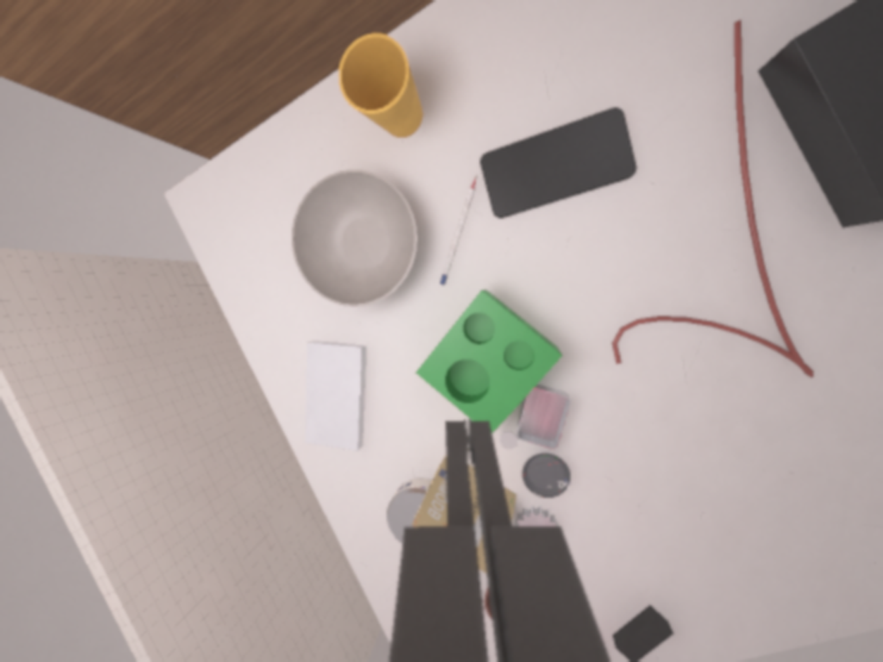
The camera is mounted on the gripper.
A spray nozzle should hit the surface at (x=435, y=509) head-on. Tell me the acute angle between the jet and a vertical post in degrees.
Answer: 78
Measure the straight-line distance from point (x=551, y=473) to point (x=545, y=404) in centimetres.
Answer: 9
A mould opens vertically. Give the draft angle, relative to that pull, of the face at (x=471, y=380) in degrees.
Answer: 90
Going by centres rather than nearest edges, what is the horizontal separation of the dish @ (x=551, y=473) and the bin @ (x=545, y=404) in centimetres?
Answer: 8
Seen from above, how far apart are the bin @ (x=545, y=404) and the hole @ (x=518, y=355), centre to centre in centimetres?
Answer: 9
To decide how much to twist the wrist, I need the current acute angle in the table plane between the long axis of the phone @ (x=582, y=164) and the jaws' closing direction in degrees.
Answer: 15
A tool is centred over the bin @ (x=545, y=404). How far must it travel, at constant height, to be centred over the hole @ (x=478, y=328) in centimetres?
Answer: 13
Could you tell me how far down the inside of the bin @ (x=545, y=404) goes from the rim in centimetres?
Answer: 2
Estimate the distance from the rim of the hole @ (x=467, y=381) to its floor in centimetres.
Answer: 3
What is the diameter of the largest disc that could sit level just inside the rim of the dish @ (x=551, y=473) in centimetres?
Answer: 6
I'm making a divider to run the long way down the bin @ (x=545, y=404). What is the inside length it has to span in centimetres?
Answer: 6
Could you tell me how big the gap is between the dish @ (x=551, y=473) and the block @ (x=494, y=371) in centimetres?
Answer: 6
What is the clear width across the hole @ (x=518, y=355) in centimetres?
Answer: 3
